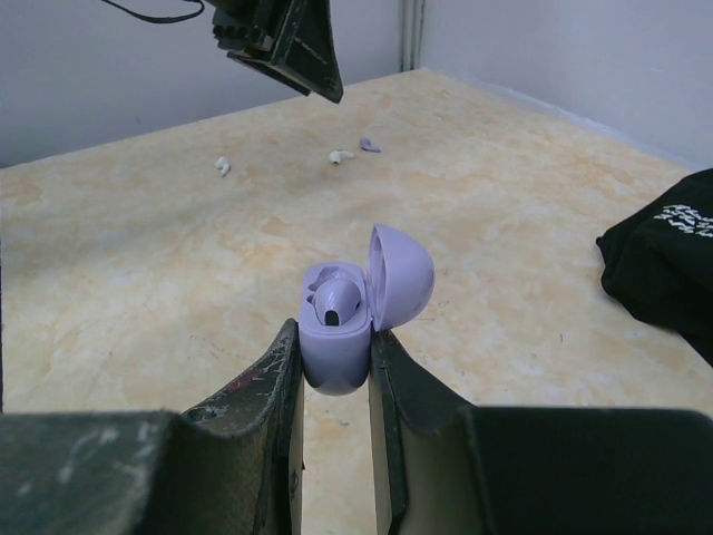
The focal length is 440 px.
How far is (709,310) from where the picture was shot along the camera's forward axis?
0.296 metres

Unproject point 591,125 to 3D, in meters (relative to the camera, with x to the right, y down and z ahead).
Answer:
(0.329, -0.204, 0.606)

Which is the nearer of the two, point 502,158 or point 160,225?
point 160,225

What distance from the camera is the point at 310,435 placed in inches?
10.66

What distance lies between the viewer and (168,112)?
691 millimetres

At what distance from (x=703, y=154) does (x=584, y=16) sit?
0.234m

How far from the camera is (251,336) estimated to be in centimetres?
33.3

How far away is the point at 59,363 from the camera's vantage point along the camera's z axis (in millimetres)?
318

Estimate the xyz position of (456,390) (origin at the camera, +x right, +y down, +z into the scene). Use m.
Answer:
(0.067, 0.080, 0.293)

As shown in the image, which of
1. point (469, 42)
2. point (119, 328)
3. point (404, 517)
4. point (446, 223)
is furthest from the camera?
point (469, 42)

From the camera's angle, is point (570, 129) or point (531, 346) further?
point (570, 129)

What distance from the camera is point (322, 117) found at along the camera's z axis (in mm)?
654

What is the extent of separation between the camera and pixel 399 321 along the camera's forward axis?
0.391 feet

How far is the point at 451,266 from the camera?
38.9 cm

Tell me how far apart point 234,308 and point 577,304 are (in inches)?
10.93

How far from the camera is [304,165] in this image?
53.8cm

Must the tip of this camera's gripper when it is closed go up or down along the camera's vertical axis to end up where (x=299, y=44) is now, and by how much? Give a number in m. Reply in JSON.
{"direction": "up", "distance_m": 0.191}

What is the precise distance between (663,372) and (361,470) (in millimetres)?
219

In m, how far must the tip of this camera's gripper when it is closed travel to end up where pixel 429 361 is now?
0.177

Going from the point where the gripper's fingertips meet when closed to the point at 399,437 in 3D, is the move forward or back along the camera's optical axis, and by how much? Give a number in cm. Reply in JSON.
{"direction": "back", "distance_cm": 7.9}

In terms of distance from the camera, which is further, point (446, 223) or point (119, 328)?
point (446, 223)

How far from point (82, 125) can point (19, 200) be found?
0.197 metres

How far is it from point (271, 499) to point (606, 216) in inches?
18.35

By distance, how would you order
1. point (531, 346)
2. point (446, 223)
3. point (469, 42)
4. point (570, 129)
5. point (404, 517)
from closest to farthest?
point (404, 517)
point (531, 346)
point (446, 223)
point (570, 129)
point (469, 42)

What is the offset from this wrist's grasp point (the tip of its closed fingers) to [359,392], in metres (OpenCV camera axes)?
(0.006, 0.062, 0.144)

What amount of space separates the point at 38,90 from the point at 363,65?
0.529 meters

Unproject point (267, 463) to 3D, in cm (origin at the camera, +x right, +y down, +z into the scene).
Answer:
(-1.4, 3.0, 6.9)
